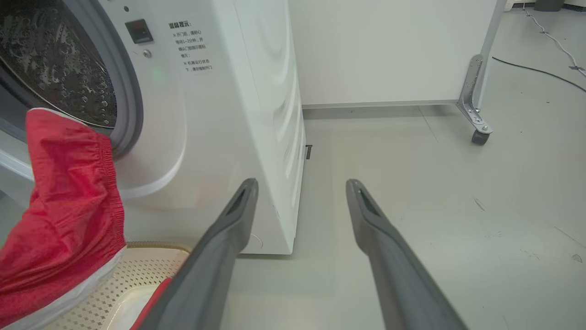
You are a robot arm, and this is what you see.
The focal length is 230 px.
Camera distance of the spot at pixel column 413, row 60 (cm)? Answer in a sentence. The depth is 70.9 centimetres.
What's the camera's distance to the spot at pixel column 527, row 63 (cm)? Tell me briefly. 108.5 centimetres or so.
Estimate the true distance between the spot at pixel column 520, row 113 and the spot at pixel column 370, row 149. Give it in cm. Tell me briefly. Close to 59.0 centimetres.
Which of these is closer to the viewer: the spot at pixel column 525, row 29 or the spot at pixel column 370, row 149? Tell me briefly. The spot at pixel column 370, row 149.
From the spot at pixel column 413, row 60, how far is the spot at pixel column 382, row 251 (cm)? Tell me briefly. Estimated: 81.7 centimetres.
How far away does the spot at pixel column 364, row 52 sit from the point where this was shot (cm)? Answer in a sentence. It's about 71.7 centimetres away.
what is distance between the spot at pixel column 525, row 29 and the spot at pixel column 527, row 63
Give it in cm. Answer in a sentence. They're about 77.1 centimetres apart.
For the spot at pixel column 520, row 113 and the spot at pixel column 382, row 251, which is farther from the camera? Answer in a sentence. The more distant is the spot at pixel column 520, row 113.
